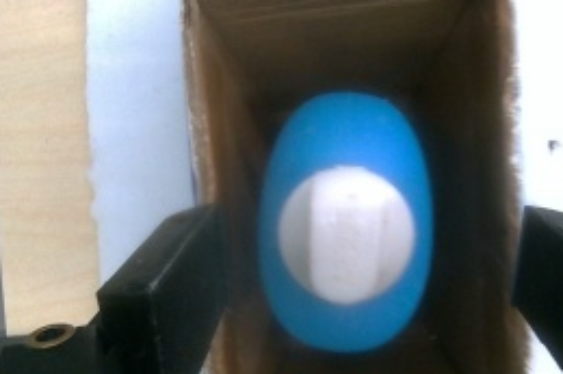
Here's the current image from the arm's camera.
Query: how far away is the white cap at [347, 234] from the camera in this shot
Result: 103 millimeters.
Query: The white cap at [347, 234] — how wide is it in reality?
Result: 30 millimeters.
